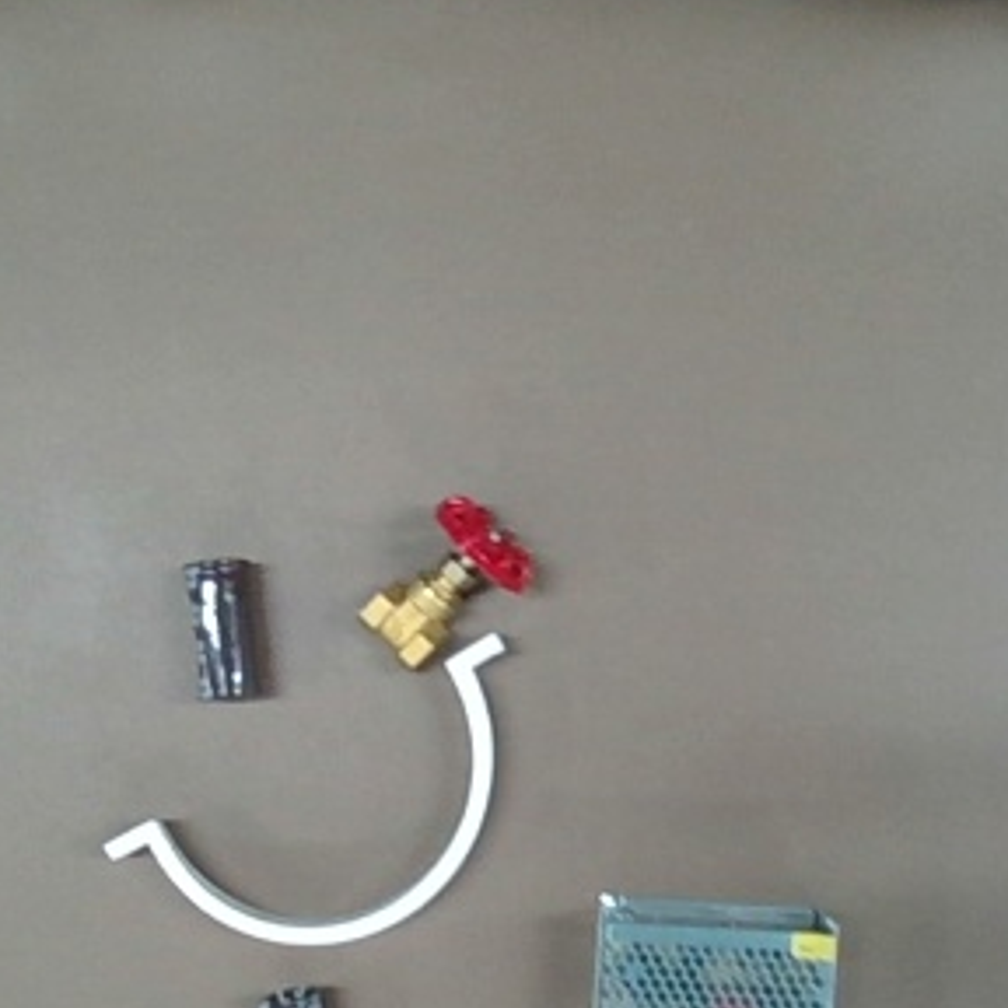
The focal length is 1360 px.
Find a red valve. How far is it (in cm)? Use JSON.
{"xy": [470, 526], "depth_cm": 58.6}
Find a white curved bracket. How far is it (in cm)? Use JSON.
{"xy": [306, 932], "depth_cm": 60.1}
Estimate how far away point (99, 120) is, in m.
0.617
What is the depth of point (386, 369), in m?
0.617
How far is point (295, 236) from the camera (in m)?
0.616
